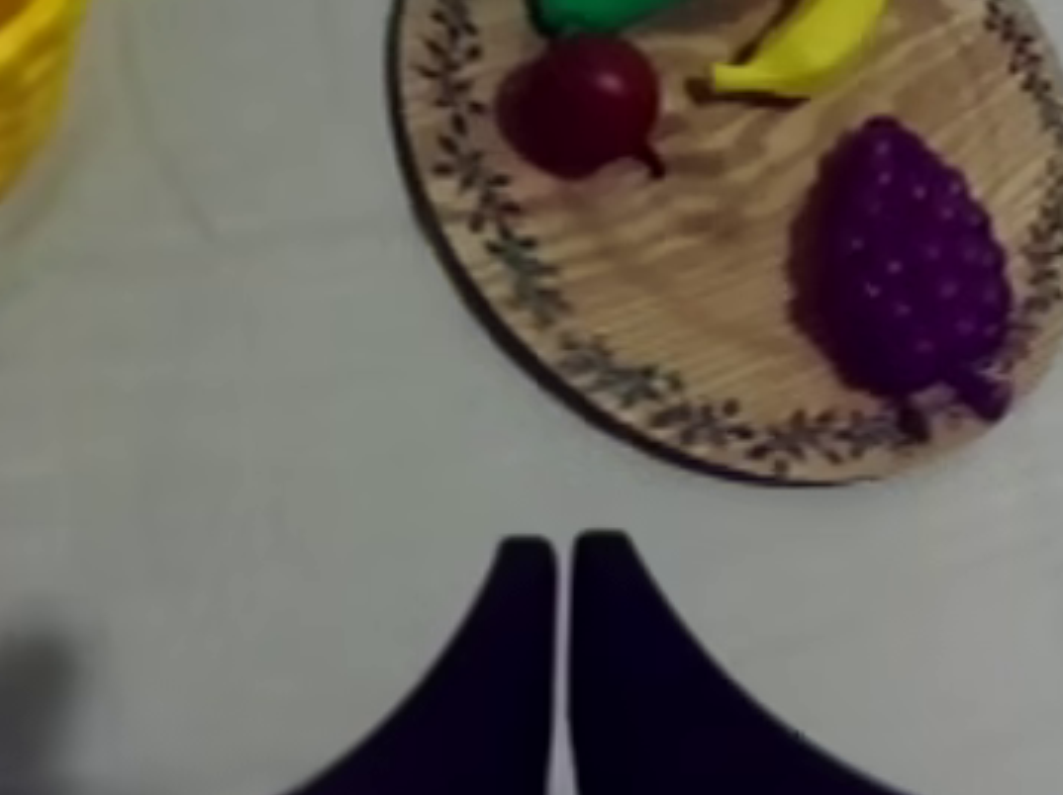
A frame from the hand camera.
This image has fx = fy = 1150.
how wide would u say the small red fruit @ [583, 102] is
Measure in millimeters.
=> 60
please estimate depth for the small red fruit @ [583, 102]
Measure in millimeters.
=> 414
